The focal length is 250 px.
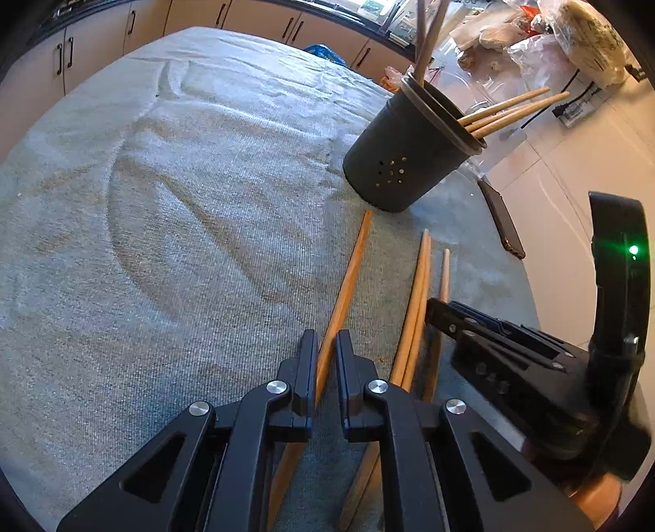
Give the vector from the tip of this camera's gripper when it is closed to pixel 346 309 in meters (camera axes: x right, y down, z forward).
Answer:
(0.012, -0.014, 0.014)

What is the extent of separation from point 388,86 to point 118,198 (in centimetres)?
121.4

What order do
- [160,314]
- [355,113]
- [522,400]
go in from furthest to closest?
[355,113] → [160,314] → [522,400]

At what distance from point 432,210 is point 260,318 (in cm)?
21.7

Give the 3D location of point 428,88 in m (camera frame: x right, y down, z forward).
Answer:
(0.087, -0.155, 0.157)

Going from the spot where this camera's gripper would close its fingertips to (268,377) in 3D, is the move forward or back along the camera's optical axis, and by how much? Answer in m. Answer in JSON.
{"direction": "back", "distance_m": 0.020}

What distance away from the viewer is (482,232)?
0.989 feet

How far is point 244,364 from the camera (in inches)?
4.25

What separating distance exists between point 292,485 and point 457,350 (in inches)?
4.00

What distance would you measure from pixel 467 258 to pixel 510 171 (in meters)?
0.52

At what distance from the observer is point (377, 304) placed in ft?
0.53

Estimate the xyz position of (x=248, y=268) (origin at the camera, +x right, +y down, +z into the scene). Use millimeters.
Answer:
(-41, -2, 130)

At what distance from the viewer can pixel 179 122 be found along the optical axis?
148 mm

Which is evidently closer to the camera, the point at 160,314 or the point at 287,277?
the point at 160,314

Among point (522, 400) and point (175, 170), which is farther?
point (175, 170)

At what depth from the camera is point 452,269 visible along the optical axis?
0.725ft

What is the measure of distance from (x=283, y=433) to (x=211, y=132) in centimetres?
19.7

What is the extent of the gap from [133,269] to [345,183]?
166 mm

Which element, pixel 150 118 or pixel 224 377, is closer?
pixel 224 377

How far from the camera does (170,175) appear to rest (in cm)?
12.8

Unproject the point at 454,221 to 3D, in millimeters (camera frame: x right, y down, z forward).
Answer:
(153, -61, 267)

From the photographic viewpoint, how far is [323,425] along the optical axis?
111 mm

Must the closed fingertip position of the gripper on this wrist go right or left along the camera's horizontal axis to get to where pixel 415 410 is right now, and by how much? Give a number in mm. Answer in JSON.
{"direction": "right", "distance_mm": 29}

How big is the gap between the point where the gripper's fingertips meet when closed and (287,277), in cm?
3.9

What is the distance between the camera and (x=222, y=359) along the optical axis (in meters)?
0.10

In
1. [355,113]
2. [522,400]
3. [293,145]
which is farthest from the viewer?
[355,113]

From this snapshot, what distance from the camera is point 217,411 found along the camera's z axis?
6.8cm
